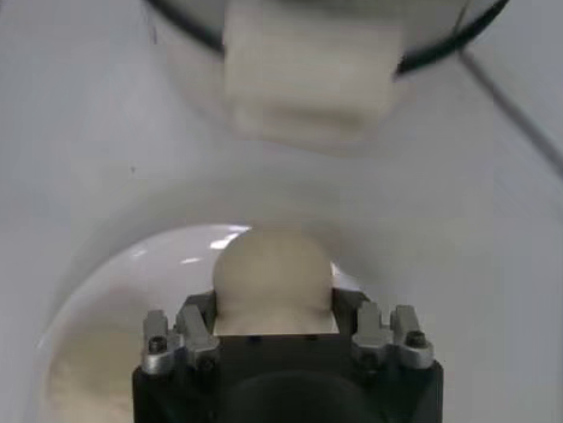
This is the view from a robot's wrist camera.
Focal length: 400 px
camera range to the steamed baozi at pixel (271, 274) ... 9.1 in
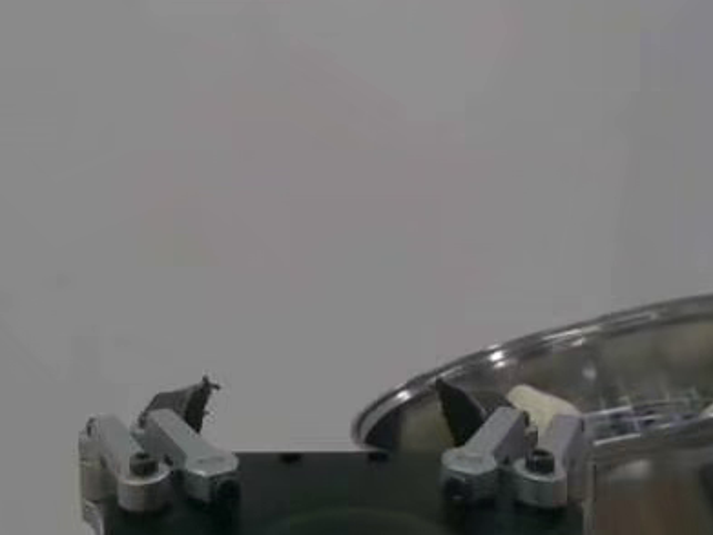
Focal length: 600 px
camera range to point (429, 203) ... 26.7 in
